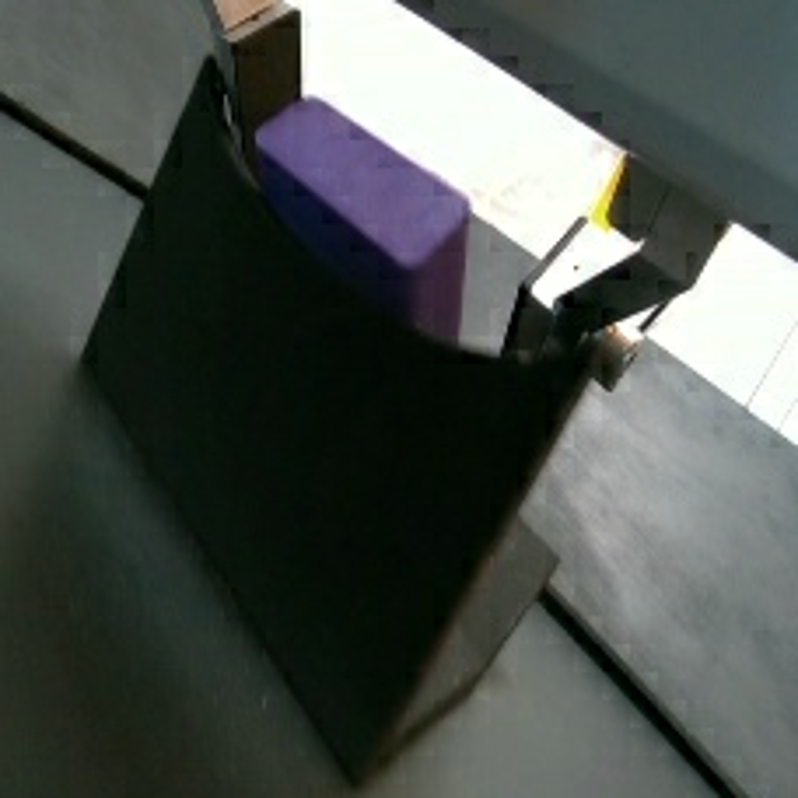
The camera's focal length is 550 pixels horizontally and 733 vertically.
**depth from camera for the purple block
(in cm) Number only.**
11.5

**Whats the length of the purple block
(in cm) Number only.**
5.5

